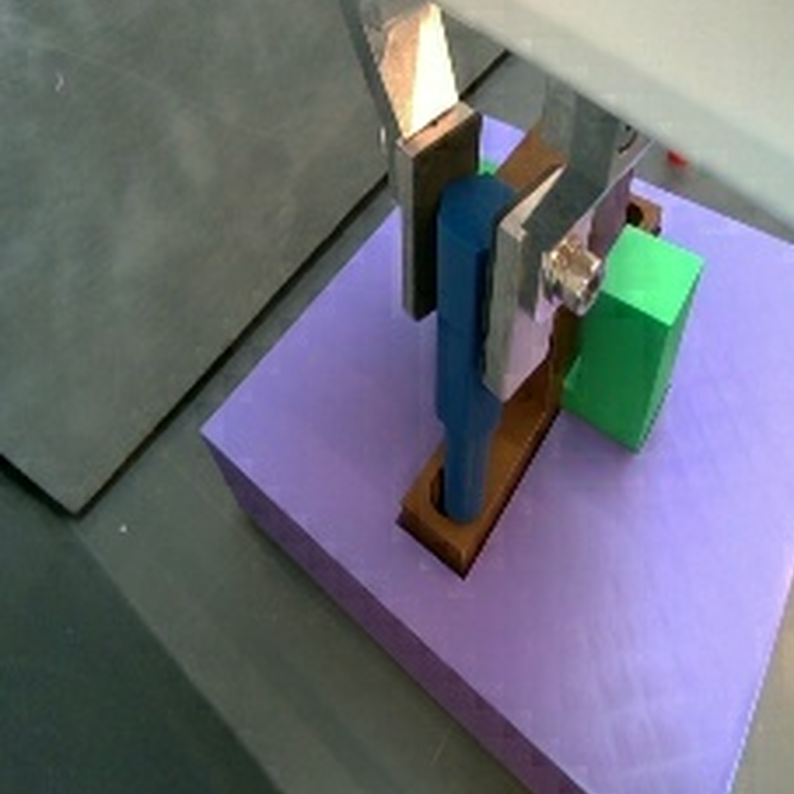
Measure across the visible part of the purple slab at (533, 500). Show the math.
True size ≈ 23.8 cm
Edges: (221, 407), (788, 576)
Size in pixels = sqrt((788 - 221)^2 + (576 - 407)^2) = 592 px
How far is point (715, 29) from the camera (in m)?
0.06
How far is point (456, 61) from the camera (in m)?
0.45
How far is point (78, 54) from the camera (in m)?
0.30
